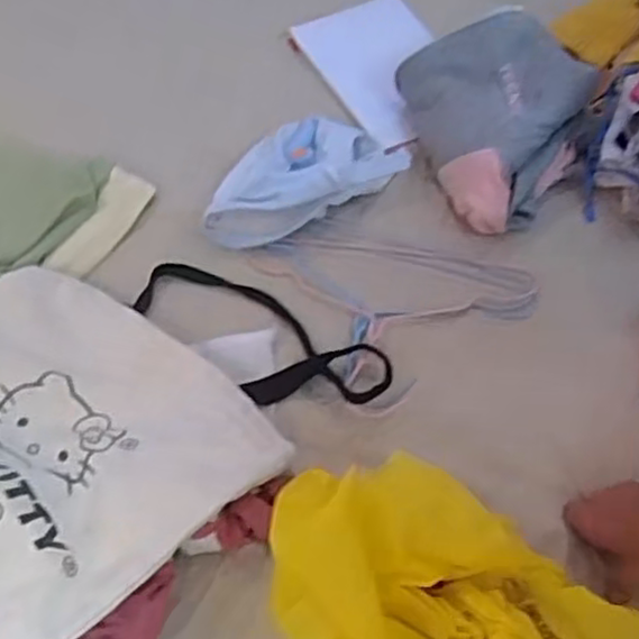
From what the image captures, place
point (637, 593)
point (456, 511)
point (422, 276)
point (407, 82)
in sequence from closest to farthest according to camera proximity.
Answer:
point (456, 511)
point (637, 593)
point (422, 276)
point (407, 82)

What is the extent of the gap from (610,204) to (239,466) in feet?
1.503

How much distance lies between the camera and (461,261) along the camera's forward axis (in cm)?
74.0

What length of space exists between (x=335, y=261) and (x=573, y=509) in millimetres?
319

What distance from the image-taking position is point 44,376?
0.663 metres

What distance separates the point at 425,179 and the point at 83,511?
45.4cm

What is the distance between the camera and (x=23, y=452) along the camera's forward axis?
61.7 cm

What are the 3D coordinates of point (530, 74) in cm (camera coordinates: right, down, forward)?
(21.3, -24.7, 75.2)

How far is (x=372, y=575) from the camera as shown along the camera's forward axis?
0.494 metres

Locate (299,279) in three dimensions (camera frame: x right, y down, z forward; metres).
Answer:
(-0.019, -0.039, 0.745)

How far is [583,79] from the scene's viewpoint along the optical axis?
72.6 cm

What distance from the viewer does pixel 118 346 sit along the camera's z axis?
0.684 m

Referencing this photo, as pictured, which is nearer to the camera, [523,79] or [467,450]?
[467,450]

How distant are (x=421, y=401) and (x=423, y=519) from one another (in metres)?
0.168

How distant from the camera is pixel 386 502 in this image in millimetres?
513

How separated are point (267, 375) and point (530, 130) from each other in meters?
0.335

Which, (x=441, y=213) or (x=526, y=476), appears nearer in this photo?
(x=526, y=476)

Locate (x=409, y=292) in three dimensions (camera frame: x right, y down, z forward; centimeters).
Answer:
(8.6, -2.6, 72.3)

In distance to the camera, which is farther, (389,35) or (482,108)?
(389,35)

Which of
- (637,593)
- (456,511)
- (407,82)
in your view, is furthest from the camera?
(407,82)

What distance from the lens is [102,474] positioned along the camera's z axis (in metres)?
0.592

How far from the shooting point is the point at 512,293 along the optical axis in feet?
2.334

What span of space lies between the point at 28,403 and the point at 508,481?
400 mm
